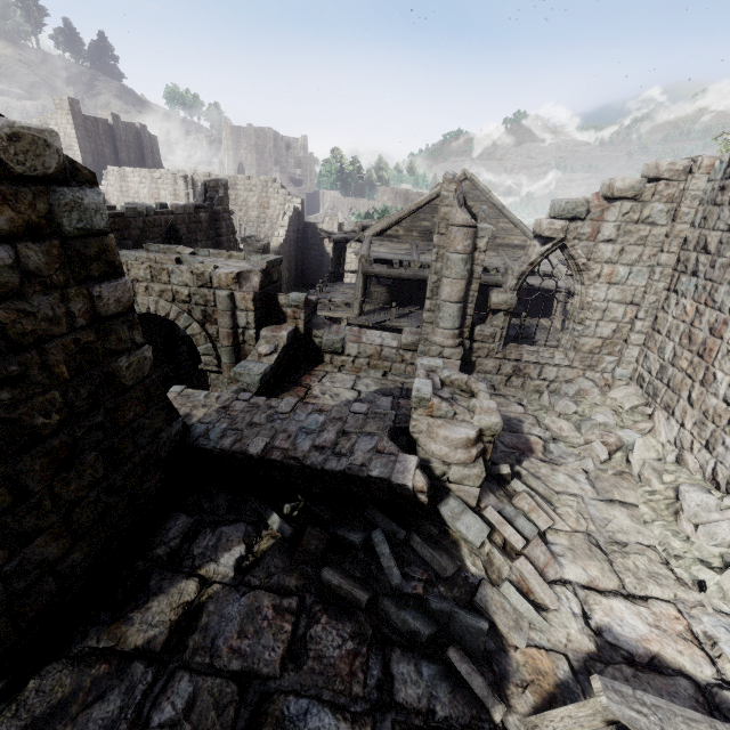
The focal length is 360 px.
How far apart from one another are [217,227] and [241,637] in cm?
1823

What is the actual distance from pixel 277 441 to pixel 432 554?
9.01 ft

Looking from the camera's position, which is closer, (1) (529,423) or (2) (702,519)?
(2) (702,519)

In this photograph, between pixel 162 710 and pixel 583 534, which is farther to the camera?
pixel 583 534

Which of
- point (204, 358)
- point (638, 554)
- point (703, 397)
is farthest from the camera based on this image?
point (204, 358)

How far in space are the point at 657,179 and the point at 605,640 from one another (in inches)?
364

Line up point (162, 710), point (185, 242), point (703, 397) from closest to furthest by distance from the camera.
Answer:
point (162, 710)
point (703, 397)
point (185, 242)

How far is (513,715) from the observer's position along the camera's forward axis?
3.66 meters

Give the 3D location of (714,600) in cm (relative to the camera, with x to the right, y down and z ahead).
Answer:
(479, 323, 500)

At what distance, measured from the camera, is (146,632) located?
415 cm

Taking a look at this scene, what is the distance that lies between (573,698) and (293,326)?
9.24 meters

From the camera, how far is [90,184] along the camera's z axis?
12.5ft

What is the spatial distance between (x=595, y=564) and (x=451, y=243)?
23.1ft

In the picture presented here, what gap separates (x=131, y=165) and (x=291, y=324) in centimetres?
4136

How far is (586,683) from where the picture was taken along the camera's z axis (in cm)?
397

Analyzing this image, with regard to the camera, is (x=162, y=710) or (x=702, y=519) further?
(x=702, y=519)

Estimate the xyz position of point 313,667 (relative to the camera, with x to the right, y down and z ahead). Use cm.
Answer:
(-56, 326, 393)

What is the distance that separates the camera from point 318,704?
3645mm

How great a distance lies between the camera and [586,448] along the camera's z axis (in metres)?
7.76

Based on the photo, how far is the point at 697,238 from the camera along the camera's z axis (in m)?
8.00

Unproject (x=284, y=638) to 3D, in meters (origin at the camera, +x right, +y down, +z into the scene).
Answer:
(-0.92, 3.13, 4.18)

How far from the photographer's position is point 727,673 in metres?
4.18

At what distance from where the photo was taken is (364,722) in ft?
11.6
